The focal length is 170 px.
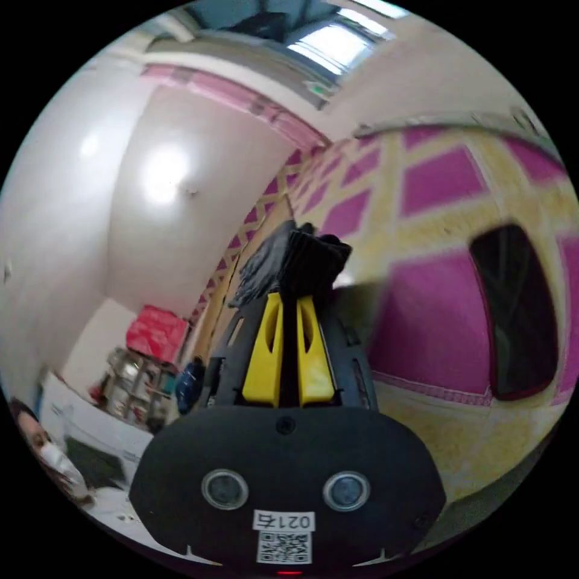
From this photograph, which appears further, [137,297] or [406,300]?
[137,297]

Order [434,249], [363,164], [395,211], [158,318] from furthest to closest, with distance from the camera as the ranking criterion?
[158,318] → [363,164] → [395,211] → [434,249]

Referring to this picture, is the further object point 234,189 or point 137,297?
point 137,297

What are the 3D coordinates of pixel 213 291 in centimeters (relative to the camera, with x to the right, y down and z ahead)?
(-126.5, -3.5, 259.3)

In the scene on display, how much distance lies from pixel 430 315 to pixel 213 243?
2.410 metres

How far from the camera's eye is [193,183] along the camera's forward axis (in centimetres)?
155.1

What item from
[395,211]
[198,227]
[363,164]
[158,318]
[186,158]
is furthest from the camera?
[158,318]

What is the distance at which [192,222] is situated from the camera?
186.9 cm

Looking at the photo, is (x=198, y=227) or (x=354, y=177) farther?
(x=198, y=227)

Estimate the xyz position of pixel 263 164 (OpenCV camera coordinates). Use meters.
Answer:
(-0.301, -1.407, 1.545)

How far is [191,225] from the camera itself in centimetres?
189.8

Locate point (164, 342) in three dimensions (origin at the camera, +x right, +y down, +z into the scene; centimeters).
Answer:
(-226.3, 87.7, 249.0)

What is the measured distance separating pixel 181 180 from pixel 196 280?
4.929 feet

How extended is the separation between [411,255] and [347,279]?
0.129 meters

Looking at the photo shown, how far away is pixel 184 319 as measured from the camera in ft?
9.953

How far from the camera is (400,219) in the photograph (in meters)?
0.267

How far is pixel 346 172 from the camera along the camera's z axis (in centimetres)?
58.7

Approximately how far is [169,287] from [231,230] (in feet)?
5.253

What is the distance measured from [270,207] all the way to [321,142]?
3.047ft

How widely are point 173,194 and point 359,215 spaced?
88.85 inches

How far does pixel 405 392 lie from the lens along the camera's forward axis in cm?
15.3

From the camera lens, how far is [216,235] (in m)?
2.047

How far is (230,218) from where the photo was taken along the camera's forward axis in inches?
75.57
